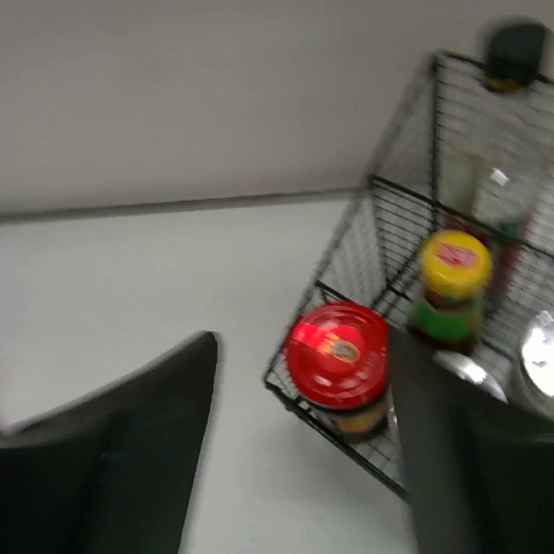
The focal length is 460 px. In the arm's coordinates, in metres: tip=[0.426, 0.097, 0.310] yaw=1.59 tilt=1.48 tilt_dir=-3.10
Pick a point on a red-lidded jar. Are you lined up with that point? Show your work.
Red-lidded jar: at (335, 346)
Where the gripper would land if lowered vertically: (382, 494)
Offset right in the image ≈ -0.008 m
Offset up in the image ≈ 0.051 m
Image right, in the arm's axes = (cos(yaw), sin(yaw)) = (cos(1.59), sin(1.59)) = (-0.019, 1.000)
Image up, in the arm's axes = (-sin(yaw), cos(yaw)) = (-1.000, -0.019)
Move = offset right · image right + offset up · image up = -0.008 · (-0.019, 1.000) + 0.051 · (-1.000, -0.019) = (-0.051, -0.009) m
Target = tip + move = (0.426, 0.097) + (-0.051, -0.009) = (0.375, 0.088) m
Length of the move = √((-0.051)² + (-0.009)²) = 0.052 m
Lined up (within 0.02 m)? 0.052 ≥ 0.02, so no
